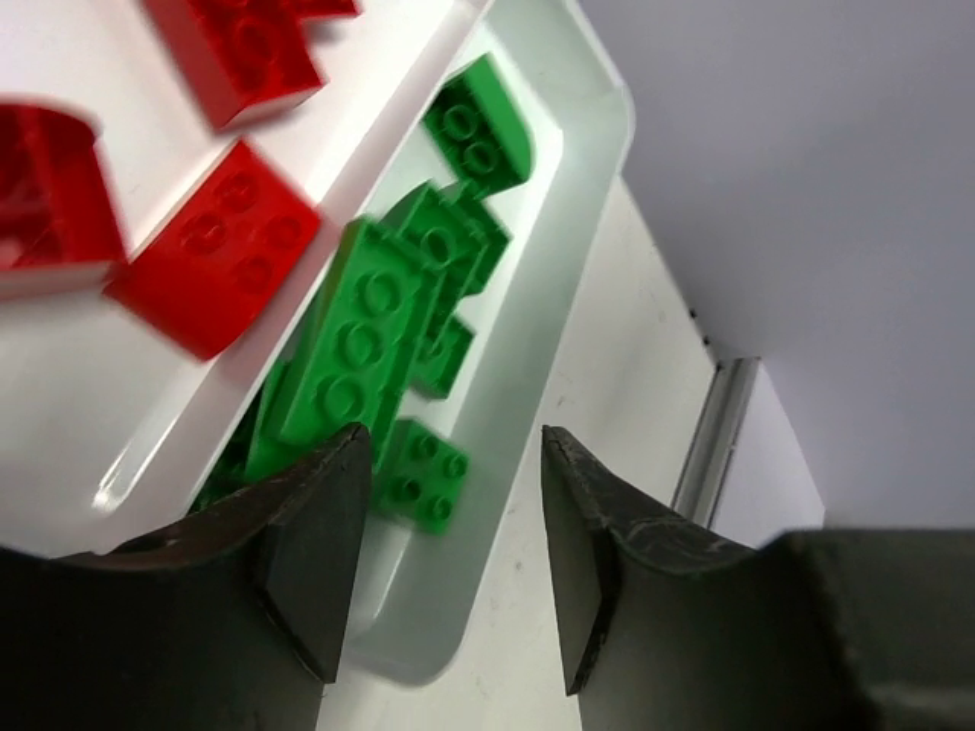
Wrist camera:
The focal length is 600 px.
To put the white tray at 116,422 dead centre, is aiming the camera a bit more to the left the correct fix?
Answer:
Yes.
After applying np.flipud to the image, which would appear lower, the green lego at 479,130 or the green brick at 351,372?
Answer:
The green lego.
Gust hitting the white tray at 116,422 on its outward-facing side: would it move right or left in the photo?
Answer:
Right.
